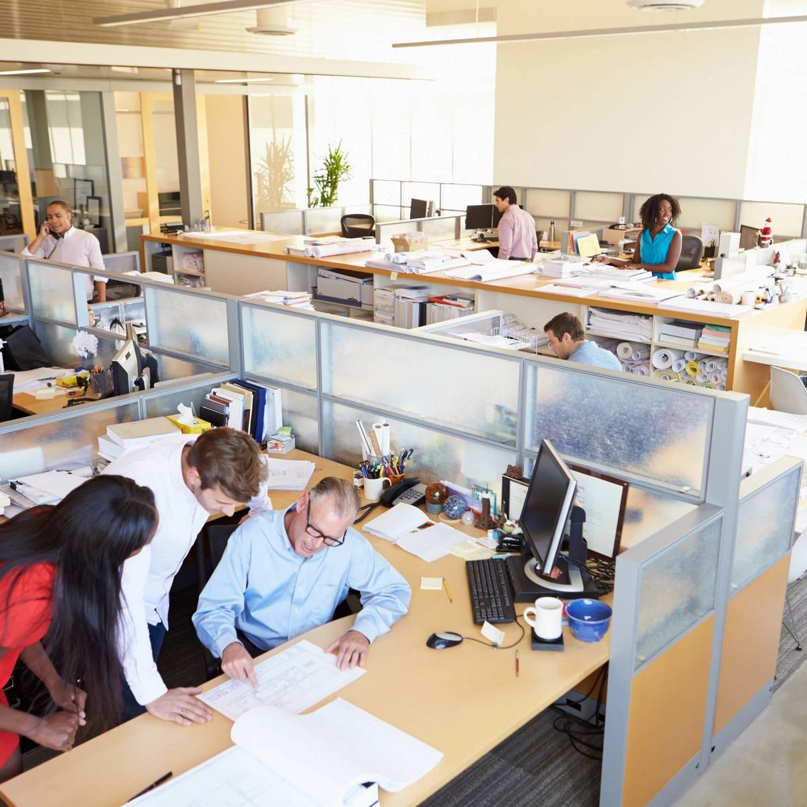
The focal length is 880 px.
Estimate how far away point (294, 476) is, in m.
3.504
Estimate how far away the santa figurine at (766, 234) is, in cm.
709.2
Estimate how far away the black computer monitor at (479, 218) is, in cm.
1001.6
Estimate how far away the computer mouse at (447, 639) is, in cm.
237.5
